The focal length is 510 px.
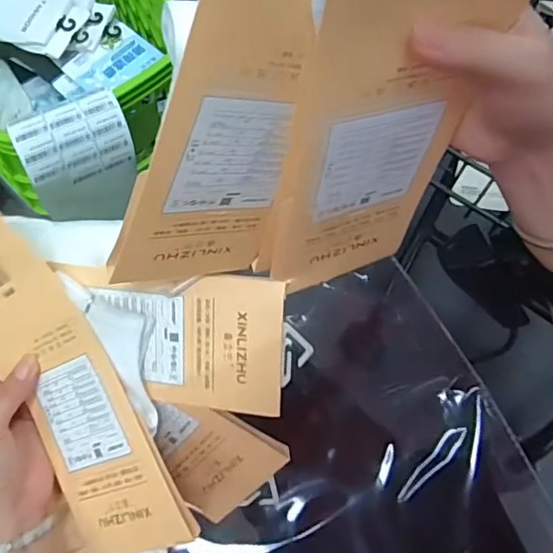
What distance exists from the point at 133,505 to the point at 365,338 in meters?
0.20

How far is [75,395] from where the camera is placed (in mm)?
355

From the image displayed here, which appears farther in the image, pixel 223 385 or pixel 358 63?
pixel 223 385

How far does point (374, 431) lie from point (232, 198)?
0.805 ft

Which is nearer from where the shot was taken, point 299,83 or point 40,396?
point 299,83

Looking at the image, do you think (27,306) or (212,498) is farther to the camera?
(212,498)

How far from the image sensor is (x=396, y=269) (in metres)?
0.38

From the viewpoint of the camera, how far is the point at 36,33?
1.665 ft

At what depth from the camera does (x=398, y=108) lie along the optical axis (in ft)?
0.76

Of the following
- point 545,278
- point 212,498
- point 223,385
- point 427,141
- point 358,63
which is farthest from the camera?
point 212,498

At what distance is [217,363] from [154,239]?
0.376 feet

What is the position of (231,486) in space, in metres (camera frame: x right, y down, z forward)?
(-0.037, 0.143, 0.403)

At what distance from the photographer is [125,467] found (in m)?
0.36

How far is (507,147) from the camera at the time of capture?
25.6 cm

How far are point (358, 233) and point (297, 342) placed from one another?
3.19 inches

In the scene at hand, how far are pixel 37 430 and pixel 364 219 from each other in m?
0.27

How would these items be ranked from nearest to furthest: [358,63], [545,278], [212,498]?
[358,63] → [545,278] → [212,498]

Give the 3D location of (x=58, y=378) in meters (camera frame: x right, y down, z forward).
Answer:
(-0.150, 0.067, 0.354)

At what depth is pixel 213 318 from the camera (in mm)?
332

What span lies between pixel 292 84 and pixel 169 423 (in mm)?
261

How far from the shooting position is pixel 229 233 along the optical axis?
27.9cm

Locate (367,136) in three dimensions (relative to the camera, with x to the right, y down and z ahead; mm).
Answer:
(42, -67, 239)

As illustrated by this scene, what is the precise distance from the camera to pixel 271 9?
0.17 m
